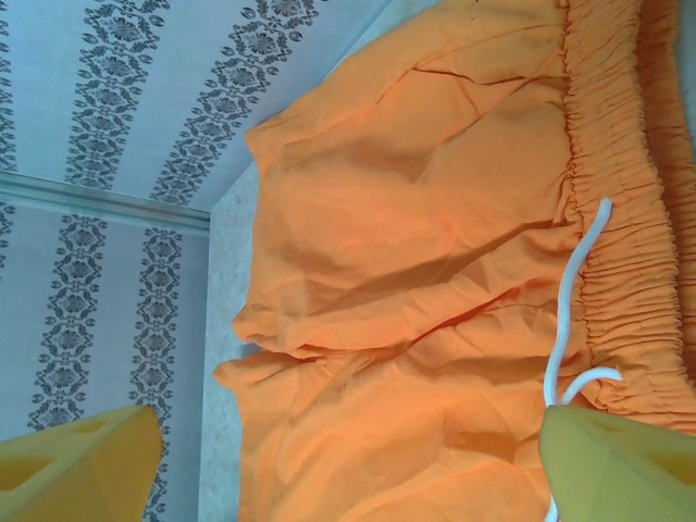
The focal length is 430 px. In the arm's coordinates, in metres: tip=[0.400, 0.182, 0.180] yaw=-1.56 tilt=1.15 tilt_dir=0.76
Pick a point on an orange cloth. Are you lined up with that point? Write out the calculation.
Orange cloth: at (433, 184)
Where the gripper would land, going straight down: (647, 407)
Gap right in the image ≈ -0.090 m
Gap up in the image ≈ 0.130 m
Image right, in the arm's axes = (cos(yaw), sin(yaw)) = (cos(-1.56), sin(-1.56)) = (0.011, -1.000)
Image up, in the arm's axes = (-sin(yaw), cos(yaw)) = (1.000, 0.011)
Move = gap right * image right + gap up * image up = -0.090 * (0.011, -1.000) + 0.130 * (1.000, 0.011) = (0.129, 0.091) m
New position = tip + move = (0.400, 0.182) + (0.129, 0.091) = (0.529, 0.273) m
Length of the move = sqrt(0.129^2 + 0.091^2) = 0.158 m
Lined up (within 0.02 m)? 0.158 >= 0.02, so no
